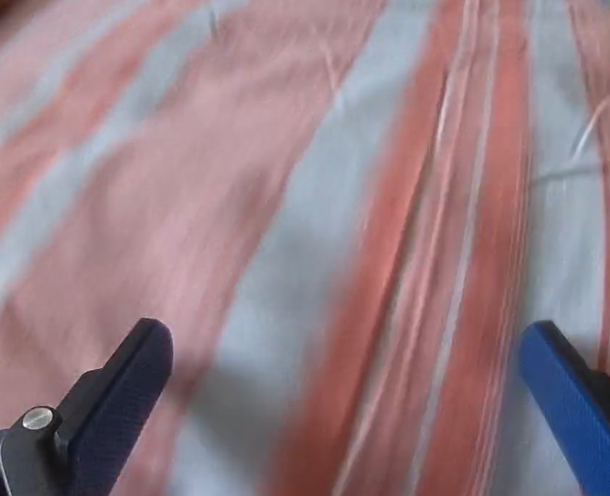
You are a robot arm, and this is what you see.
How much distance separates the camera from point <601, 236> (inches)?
Estimated at 5 inches.
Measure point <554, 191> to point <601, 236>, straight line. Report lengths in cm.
I'd say 2 centimeters.
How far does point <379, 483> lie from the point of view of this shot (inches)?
4 inches.
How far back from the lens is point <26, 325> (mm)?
Its depth is about 135 millimeters.
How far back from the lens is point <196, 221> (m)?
That's 0.15 meters.
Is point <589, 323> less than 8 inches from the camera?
Yes.
